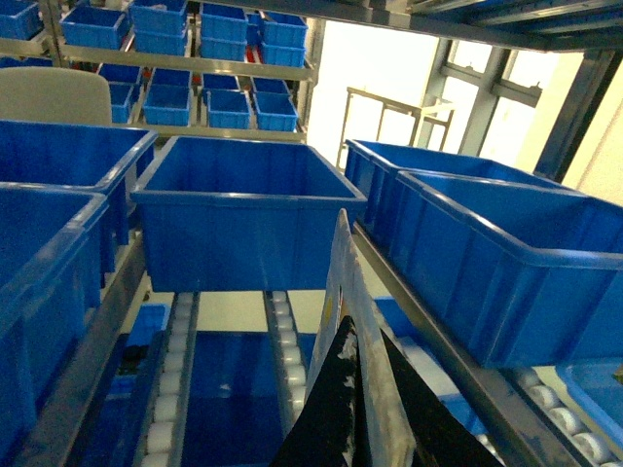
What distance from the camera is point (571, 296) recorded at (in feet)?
1.557

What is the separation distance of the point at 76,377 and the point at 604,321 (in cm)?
63.9

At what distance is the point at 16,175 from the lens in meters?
0.852

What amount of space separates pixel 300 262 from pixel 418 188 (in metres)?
0.230

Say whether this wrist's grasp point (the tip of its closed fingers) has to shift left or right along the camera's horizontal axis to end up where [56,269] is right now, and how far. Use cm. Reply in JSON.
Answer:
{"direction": "left", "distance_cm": 23.9}

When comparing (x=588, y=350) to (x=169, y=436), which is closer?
(x=169, y=436)

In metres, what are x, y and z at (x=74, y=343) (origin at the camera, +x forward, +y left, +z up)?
(0.442, 0.280, -0.117)

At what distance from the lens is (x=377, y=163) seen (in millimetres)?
819

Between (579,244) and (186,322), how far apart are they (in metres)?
0.794

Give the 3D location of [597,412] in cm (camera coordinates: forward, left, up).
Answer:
(44.8, -32.0, -19.7)

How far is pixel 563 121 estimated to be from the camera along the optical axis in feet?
2.950

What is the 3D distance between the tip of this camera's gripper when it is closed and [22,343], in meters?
0.322

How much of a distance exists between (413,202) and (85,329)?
20.33 inches

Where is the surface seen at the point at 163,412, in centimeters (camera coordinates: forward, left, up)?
(40.7, 16.5, -17.9)

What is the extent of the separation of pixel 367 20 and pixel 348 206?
0.478 metres

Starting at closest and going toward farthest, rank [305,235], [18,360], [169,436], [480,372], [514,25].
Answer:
1. [18,360]
2. [169,436]
3. [480,372]
4. [305,235]
5. [514,25]

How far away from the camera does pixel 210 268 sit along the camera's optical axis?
1.964 ft

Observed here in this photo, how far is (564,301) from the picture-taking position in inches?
18.72

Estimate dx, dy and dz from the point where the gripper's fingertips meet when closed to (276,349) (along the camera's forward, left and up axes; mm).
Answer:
(433, 68, -125)

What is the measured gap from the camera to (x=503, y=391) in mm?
463

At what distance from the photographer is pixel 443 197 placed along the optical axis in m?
0.574

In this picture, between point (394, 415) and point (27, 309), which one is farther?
point (27, 309)

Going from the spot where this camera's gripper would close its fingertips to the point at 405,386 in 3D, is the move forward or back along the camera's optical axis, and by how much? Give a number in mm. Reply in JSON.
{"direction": "back", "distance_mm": 29}

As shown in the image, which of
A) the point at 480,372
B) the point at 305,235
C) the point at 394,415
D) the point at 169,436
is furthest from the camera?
the point at 305,235

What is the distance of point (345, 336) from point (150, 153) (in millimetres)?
857

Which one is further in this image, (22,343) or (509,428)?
(509,428)

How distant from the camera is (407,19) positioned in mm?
835
